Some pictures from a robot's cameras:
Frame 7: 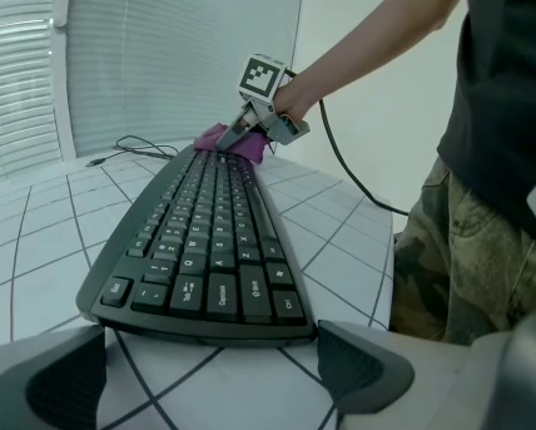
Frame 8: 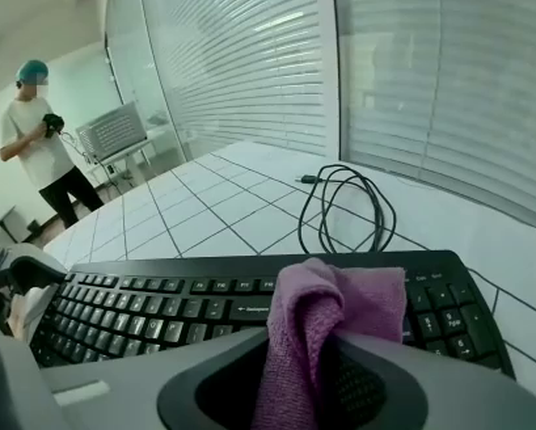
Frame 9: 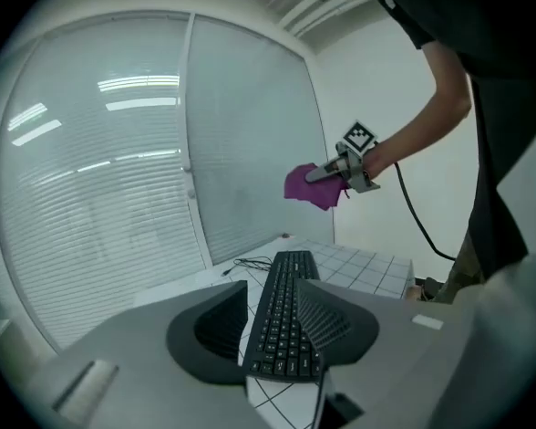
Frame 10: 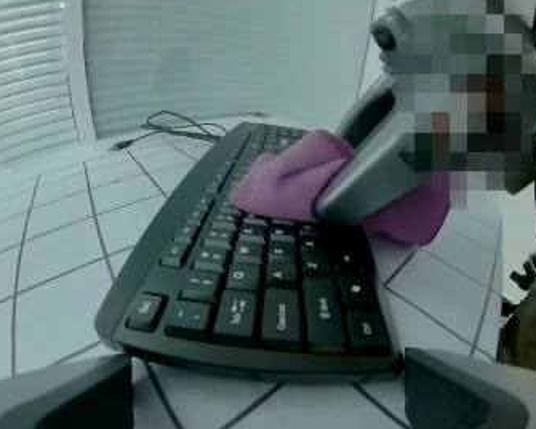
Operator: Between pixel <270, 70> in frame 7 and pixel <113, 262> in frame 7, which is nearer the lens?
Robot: pixel <113, 262> in frame 7
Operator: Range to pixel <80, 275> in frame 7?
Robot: 9.0 cm
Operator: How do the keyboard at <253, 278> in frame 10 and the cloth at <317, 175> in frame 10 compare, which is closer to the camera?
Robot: the keyboard
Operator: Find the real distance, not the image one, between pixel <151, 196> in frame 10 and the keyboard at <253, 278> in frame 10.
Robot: 16.9 cm
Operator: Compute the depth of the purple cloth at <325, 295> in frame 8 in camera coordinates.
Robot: 9.0 cm
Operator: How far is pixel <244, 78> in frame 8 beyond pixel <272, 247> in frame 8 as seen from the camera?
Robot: 30.9 cm
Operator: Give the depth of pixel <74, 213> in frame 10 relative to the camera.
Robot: 19.8 cm
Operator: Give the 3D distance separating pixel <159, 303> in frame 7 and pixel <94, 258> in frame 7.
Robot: 9.1 cm
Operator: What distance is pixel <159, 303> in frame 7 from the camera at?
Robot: 7.5 cm
